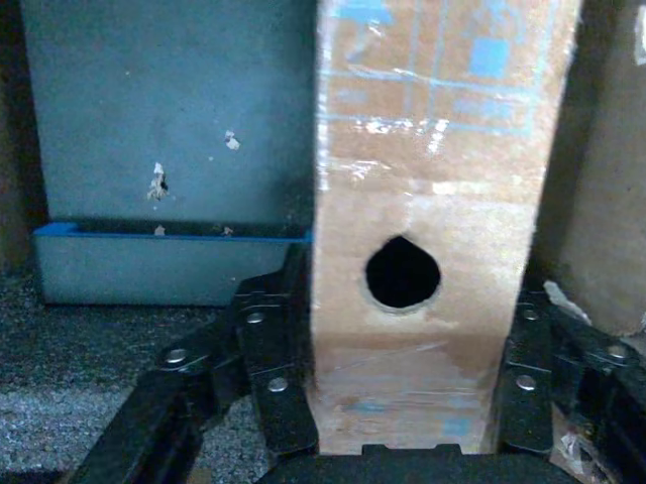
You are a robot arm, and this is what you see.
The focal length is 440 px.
- Quick one: depth of the cardboard box at (434, 151) (inches)?
- It's about 3.4 in away.
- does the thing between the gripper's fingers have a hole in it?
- yes, there's a dark hole in it.
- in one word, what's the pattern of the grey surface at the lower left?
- speckled
- The spot at (359, 336) or the spot at (193, 226): which one is farther away from the camera?
- Farther: the spot at (193, 226)
- From this vantage point, how far off is the spot at (226, 131) (inches)?
- I'd say 8.6 in.
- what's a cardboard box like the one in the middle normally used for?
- packing and shipping things
- The spot at (383, 435) to the cardboard box at (434, 151), how far (inches)?
- roughly 2.9 in
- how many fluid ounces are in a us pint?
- 16 fluid ounces
